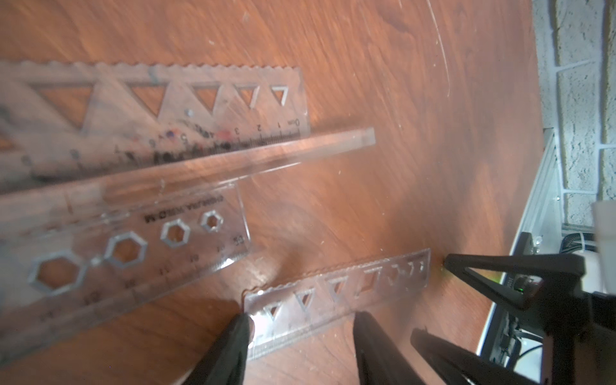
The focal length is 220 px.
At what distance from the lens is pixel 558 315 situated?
15.1 cm

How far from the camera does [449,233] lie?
0.19 metres

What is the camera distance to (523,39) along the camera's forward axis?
25.3 centimetres

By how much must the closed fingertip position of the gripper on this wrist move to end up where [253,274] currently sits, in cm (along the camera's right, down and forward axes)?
(-2.3, -1.7, 0.2)

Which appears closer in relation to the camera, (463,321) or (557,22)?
(463,321)

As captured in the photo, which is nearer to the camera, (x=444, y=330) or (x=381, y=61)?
(x=381, y=61)

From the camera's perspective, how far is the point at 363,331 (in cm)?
7.9

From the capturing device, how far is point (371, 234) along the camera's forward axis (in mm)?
138

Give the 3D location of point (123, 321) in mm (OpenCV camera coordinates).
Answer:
(-62, 40, 74)

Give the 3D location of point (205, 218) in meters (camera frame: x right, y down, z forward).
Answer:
(-0.038, 0.008, 0.084)

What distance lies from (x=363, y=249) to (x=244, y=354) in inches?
3.28

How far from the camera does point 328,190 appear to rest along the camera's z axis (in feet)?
0.38

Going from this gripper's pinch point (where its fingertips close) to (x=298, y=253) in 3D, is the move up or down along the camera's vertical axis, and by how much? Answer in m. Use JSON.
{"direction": "up", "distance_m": 0.023}

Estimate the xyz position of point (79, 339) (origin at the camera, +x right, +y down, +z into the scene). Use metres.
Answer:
(-0.071, 0.043, 0.068)

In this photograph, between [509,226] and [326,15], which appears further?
[509,226]

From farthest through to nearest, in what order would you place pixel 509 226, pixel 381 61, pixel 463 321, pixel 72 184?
pixel 509 226
pixel 463 321
pixel 381 61
pixel 72 184

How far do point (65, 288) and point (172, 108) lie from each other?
62 mm

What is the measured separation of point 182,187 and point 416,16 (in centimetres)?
17.5

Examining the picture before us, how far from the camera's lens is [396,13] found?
134 mm

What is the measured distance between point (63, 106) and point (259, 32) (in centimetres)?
7.0

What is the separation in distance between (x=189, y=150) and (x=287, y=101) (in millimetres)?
47

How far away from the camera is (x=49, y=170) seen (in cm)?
6.1

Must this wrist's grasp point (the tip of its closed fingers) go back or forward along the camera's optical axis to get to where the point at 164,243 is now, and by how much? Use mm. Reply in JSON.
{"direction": "back", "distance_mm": 18}

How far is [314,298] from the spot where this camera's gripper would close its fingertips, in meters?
0.02

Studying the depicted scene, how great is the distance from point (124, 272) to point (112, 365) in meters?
0.03

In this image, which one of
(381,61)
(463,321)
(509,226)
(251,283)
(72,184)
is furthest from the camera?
(509,226)

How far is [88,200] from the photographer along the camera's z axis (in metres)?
0.07
